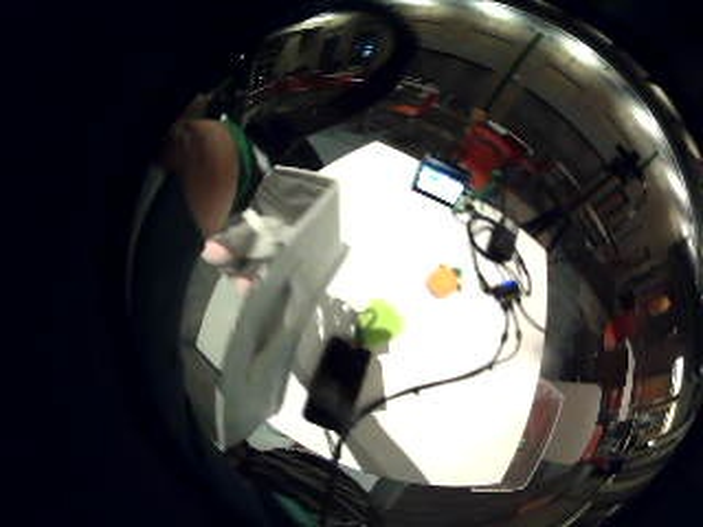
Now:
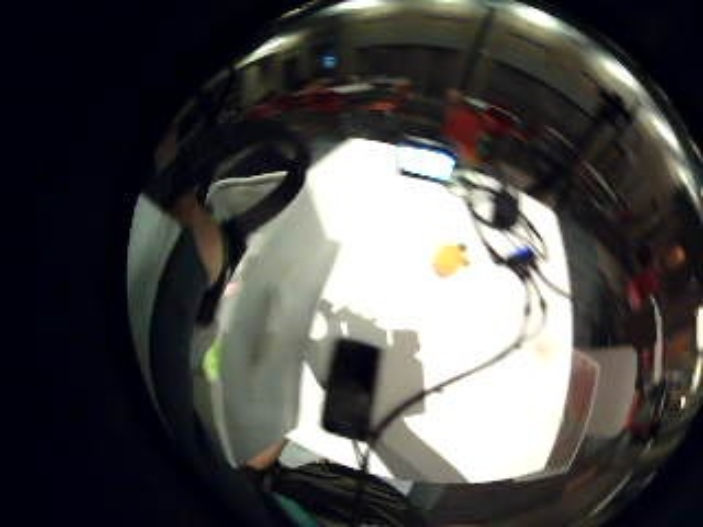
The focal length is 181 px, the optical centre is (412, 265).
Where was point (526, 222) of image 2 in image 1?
[517, 258]
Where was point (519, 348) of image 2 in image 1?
[491, 369]
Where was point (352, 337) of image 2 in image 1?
[344, 336]
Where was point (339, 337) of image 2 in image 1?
[332, 334]
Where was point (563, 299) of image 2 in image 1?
[538, 333]
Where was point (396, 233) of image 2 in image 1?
[400, 248]
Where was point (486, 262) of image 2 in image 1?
[475, 289]
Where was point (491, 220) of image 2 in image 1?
[486, 251]
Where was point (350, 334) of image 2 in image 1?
[342, 333]
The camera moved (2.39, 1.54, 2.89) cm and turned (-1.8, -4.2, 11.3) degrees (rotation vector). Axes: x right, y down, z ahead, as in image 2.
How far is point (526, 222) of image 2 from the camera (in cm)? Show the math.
Match in image 1: (517, 258)
Lens distortion: too large to triangulate
Depth by eye ≈ 39.7 cm
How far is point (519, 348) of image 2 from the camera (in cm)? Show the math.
Match in image 1: (491, 369)
Lens distortion: too large to triangulate
Depth by eye ≈ 26.5 cm
